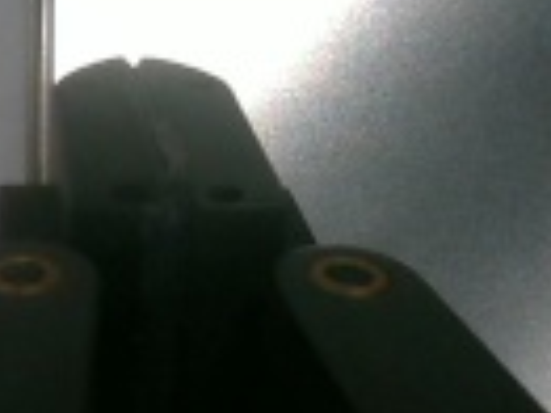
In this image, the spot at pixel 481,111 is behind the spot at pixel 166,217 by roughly 4cm.
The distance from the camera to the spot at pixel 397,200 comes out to 12cm.
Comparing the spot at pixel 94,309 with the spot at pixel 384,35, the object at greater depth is the spot at pixel 384,35.
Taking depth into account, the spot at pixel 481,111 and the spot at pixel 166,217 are 6cm apart.
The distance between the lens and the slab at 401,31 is 13cm.
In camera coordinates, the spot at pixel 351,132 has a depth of 12cm.
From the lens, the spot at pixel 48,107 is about 11cm away.
